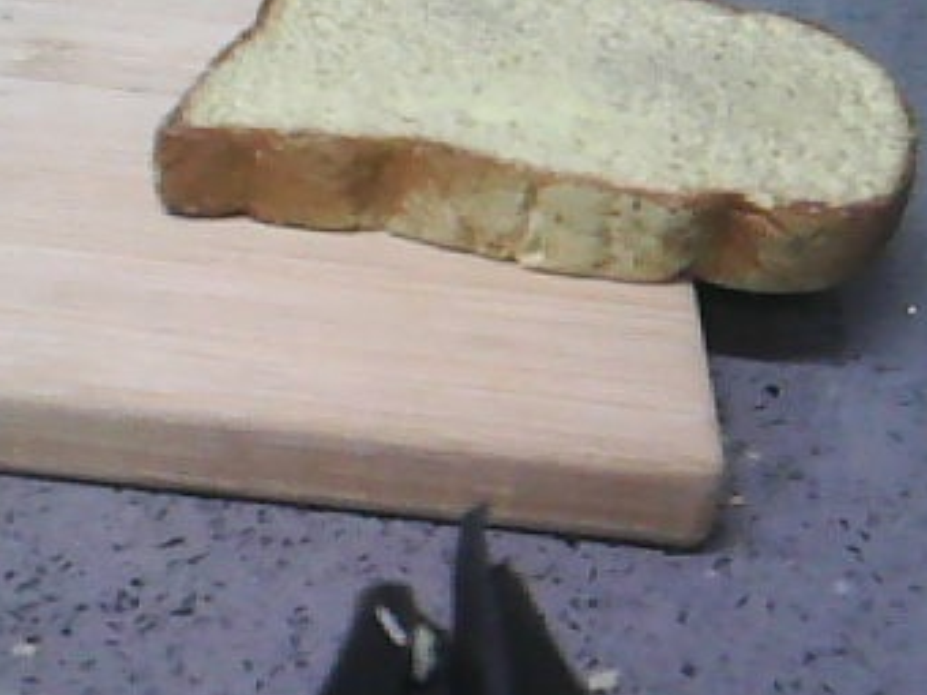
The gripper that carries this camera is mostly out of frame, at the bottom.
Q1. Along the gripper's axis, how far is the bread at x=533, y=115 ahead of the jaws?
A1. 15.8 centimetres more.

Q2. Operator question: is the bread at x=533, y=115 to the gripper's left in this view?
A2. No

